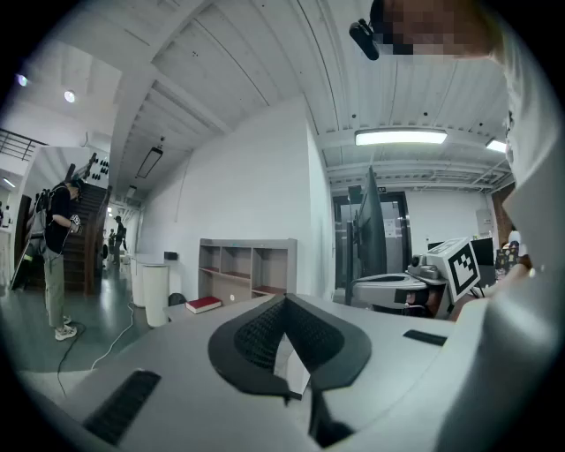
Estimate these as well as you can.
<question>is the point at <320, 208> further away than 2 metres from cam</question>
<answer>No</answer>
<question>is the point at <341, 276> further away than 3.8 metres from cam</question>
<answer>No</answer>
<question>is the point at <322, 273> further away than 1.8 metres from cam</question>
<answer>No</answer>
